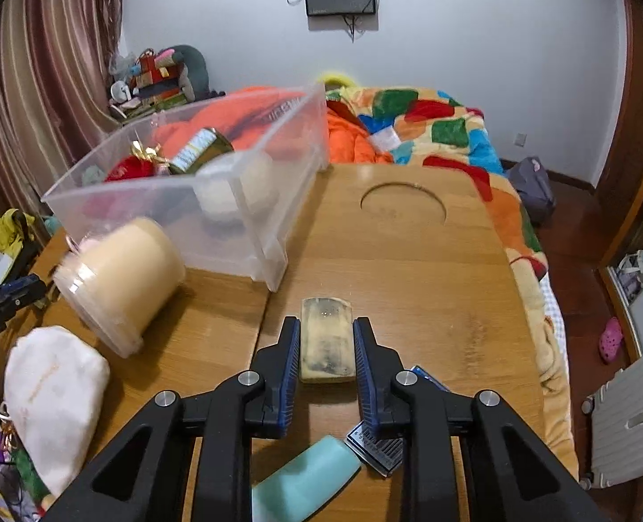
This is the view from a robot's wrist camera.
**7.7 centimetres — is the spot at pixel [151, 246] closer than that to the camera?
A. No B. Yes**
A

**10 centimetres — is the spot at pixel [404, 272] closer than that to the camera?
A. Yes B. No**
B

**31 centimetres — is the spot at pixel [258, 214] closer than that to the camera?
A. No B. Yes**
B

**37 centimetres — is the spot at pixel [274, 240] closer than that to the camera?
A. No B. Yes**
B

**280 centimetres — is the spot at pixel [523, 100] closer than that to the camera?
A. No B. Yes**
B

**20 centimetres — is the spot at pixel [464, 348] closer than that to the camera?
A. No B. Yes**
B

